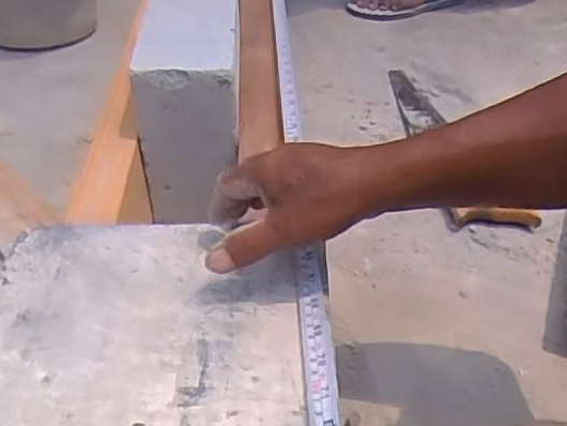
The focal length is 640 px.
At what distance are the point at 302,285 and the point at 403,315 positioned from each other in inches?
7.97

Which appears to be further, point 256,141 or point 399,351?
point 256,141

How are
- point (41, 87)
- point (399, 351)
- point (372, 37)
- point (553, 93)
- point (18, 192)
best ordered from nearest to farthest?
point (553, 93), point (399, 351), point (18, 192), point (41, 87), point (372, 37)

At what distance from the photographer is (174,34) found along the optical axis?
645mm

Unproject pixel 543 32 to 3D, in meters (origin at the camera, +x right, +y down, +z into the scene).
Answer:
(0.494, -0.343, 1.177)

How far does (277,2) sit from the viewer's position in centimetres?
118.2

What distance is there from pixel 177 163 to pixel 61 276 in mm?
224

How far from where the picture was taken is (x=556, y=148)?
14.29 inches

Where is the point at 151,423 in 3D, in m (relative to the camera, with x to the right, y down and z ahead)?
(-0.077, 0.124, 0.383)

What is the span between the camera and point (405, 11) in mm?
1224

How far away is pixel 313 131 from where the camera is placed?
91.9cm

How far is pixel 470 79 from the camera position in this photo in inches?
41.65

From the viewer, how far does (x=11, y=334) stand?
1.444 ft

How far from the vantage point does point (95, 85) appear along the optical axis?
3.398 ft

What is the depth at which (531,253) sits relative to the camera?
2.305ft

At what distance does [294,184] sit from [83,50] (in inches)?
32.89

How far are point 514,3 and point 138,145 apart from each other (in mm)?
970

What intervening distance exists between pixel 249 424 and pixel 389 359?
0.242 metres

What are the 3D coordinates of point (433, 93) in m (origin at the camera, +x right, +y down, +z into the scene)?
(0.237, -0.188, 0.990)

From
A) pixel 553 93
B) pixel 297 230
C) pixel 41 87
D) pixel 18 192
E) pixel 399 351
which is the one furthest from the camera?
pixel 41 87

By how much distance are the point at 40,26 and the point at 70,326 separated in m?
0.837

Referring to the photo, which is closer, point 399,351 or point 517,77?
point 399,351

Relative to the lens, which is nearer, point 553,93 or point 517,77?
point 553,93
